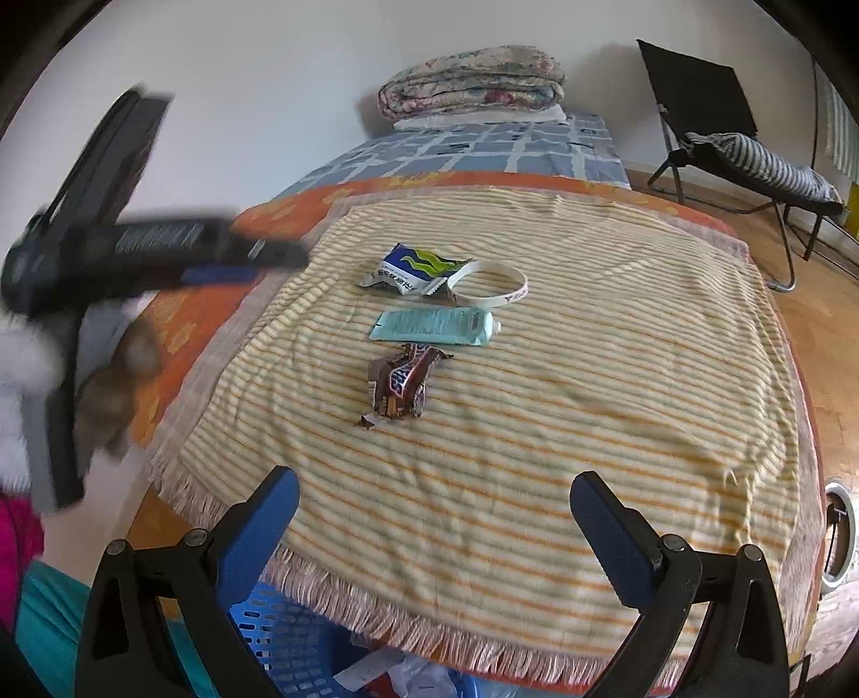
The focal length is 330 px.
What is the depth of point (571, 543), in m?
0.158
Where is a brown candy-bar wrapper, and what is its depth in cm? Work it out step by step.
Pixel: (395, 379)
Edges: (376, 424), (419, 344)
Apparent span = sqrt((419 - 376)**2 + (424 - 344)**2) = 91 px
Actual span ~ 6.6 cm
Depth = focal length * actual span / apparent span = 330 * 6.6 / 91 = 23.9 cm
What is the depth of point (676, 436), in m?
0.174
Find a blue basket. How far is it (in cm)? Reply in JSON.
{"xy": [278, 633], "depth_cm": 26.3}
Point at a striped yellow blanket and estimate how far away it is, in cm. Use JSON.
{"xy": [639, 364], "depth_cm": 21.8}
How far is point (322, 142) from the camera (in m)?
0.973
